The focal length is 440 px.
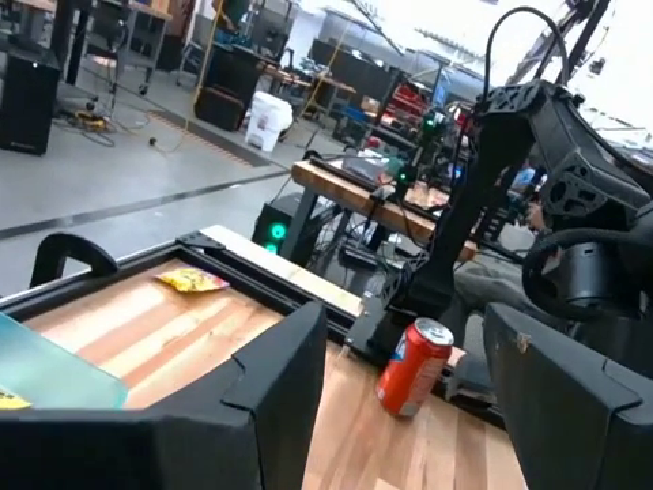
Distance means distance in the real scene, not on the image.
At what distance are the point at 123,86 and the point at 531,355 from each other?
603.1 centimetres

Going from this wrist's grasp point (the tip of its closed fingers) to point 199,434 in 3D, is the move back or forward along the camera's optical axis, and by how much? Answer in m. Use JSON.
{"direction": "back", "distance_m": 0.064}

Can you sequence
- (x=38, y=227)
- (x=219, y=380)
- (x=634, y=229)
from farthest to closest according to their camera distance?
(x=38, y=227), (x=634, y=229), (x=219, y=380)

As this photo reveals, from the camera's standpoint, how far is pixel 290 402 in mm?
73

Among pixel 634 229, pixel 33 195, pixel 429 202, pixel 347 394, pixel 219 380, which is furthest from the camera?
pixel 33 195

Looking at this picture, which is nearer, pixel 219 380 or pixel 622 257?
pixel 219 380

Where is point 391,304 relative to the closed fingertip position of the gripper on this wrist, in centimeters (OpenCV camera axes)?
(7.7, 6.8, 54.5)

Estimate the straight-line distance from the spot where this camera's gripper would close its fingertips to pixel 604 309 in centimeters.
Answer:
22.1

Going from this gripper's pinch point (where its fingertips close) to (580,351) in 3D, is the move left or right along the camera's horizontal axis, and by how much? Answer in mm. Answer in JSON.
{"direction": "right", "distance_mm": 24}

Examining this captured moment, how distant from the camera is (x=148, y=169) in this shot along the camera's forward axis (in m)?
3.548

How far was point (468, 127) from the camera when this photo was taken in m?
0.577

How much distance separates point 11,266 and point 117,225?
27.50 inches

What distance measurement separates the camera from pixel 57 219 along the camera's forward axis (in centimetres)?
242.6

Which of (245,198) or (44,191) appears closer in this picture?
(44,191)

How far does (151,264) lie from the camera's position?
0.680 metres

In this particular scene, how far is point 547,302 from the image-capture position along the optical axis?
0.303 metres

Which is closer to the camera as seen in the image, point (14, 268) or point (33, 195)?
point (14, 268)

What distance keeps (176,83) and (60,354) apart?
6556mm

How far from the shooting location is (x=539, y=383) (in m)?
0.075

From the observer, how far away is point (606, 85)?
163.94 inches

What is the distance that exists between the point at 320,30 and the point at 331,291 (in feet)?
17.427

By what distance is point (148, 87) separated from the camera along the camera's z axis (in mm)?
5724

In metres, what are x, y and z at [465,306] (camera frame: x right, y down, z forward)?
(0.645, 0.285, 1.978)

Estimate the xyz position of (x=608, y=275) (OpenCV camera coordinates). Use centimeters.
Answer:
(18.9, 2.0, 27.6)

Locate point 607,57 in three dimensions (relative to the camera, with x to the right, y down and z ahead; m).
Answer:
(2.790, -1.865, 4.104)

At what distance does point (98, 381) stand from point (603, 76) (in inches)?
202.43

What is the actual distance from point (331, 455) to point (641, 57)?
198.13 inches
